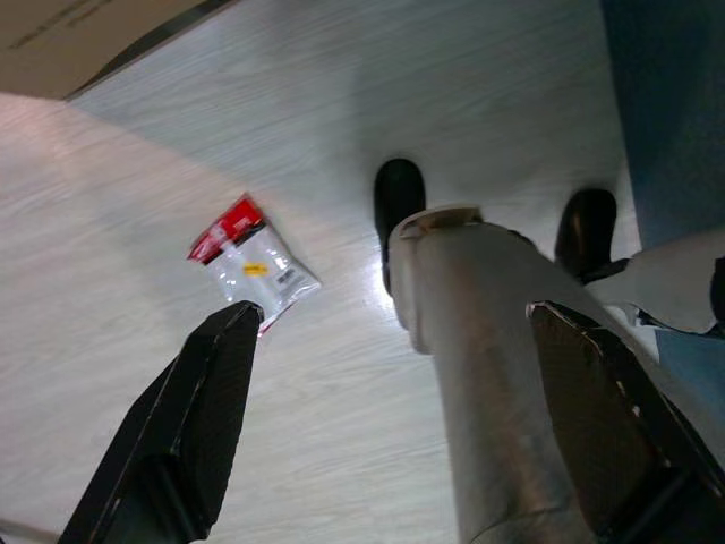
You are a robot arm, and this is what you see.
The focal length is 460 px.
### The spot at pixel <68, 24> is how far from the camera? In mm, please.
418 millimeters

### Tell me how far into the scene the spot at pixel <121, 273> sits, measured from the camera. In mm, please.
658 millimeters

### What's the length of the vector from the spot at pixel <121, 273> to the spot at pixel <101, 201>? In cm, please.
10.5 centimeters

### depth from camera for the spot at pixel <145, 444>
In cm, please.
6.6 centimeters

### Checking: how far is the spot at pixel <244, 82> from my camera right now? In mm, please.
568 millimeters

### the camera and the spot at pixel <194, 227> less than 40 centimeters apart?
no

